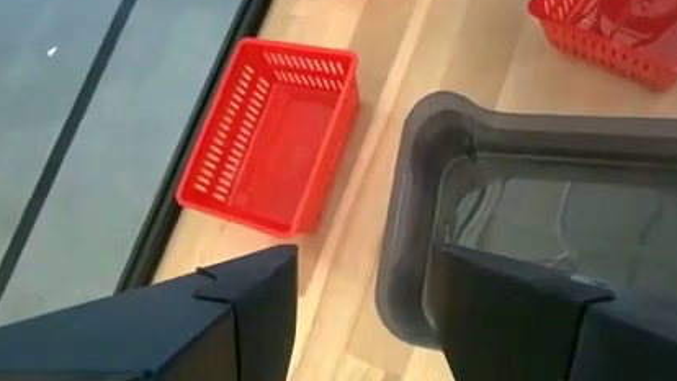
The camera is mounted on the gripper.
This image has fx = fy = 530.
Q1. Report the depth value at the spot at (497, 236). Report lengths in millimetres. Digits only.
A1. 376

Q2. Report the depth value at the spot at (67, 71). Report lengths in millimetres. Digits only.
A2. 1669

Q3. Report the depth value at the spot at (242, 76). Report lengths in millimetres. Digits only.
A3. 450

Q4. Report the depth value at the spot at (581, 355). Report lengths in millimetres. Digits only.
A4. 64

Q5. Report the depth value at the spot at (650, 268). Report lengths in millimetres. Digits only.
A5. 340

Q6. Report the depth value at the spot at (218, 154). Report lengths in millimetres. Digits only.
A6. 442

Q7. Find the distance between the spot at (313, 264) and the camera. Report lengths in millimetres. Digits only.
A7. 421

